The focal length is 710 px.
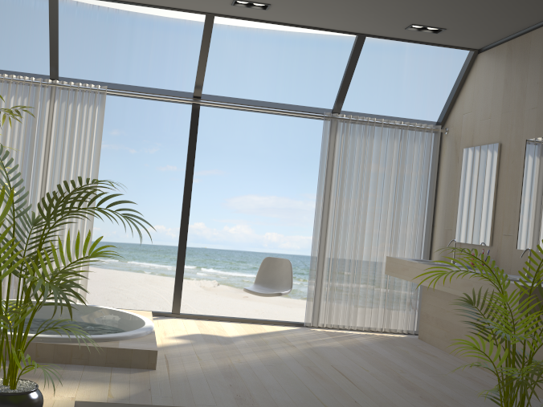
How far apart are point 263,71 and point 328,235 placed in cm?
1088

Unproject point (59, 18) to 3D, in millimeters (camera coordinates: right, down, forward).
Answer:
(-4829, -4217, 15997)

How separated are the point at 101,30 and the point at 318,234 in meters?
11.4

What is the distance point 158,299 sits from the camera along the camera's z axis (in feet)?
55.3

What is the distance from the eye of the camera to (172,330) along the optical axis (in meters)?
6.05

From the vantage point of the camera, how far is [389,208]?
23.2ft

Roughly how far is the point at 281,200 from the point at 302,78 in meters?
3.00

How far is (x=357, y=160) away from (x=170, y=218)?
34.4 feet

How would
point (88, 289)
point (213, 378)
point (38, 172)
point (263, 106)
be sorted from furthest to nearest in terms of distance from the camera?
point (88, 289), point (263, 106), point (38, 172), point (213, 378)

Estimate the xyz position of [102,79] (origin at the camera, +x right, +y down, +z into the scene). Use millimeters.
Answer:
(-3952, -2893, 16442)

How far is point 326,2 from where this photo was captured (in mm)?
5569

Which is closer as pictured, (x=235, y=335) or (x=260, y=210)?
(x=235, y=335)

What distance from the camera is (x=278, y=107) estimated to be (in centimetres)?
691

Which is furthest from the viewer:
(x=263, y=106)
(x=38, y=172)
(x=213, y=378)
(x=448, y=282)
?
(x=263, y=106)

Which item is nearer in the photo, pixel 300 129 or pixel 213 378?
pixel 213 378

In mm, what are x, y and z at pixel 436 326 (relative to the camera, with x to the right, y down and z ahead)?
(1514, 1129, 6623)

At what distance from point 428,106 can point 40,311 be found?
1291 centimetres

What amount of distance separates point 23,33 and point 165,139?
3.96m

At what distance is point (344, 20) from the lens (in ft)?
19.7

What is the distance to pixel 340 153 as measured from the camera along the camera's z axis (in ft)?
22.7

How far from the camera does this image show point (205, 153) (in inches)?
671

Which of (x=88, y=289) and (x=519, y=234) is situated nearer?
(x=519, y=234)

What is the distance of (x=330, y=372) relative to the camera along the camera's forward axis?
5.02 meters
